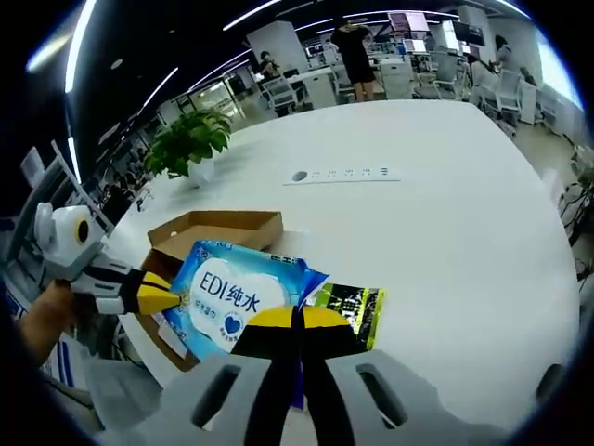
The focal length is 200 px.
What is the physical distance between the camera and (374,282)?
0.834ft

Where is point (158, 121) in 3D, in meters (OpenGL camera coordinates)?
(-4.520, 3.188, -4.547)

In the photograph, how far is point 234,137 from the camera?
1060 millimetres

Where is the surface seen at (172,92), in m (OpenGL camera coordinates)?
(-3.971, 4.023, -4.250)

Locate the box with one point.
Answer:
(218, 232)

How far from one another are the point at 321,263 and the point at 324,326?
0.755 ft

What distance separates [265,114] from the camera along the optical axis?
4.159 meters

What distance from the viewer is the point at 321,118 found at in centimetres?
76.4

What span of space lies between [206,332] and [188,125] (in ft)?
2.244

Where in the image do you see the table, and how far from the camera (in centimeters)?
(445,204), 28.4 centimeters

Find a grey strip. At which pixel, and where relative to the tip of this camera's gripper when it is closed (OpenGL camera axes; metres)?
[343, 174], offset (0.097, 0.162, -0.316)

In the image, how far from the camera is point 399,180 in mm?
366

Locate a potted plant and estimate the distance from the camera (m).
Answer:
(190,144), 0.581 m

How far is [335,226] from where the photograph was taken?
350mm

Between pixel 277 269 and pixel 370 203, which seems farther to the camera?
pixel 370 203

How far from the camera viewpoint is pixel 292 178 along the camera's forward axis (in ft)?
1.655

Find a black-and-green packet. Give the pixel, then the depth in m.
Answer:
(357, 307), 0.237 m

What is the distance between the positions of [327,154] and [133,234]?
101.4 cm

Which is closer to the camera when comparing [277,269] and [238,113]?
[277,269]

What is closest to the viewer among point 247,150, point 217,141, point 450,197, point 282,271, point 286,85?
point 282,271

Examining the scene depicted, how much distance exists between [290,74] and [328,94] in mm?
2551

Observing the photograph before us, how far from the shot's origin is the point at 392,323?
205mm
